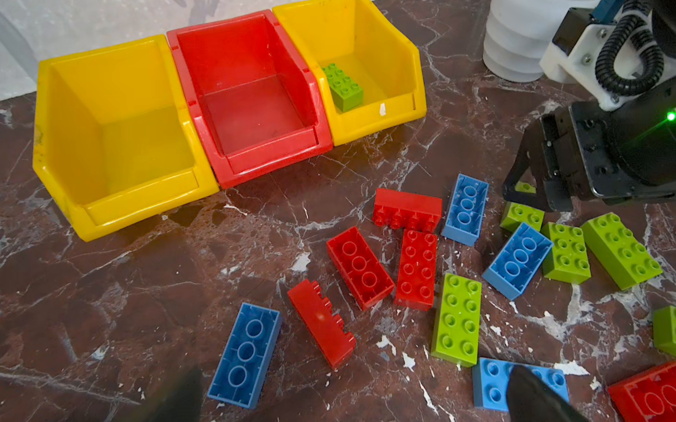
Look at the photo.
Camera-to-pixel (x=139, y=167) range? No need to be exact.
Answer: 0.35 meters
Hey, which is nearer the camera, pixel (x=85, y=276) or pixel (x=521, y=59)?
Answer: Pixel (x=85, y=276)
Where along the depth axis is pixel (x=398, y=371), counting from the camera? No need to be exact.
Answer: 0.25 meters
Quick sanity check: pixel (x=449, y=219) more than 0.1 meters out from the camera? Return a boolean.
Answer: True
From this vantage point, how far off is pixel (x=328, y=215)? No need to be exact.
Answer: 0.32 meters
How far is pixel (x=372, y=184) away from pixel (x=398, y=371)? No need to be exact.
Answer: 0.18 meters
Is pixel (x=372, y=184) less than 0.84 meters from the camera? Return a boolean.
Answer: True
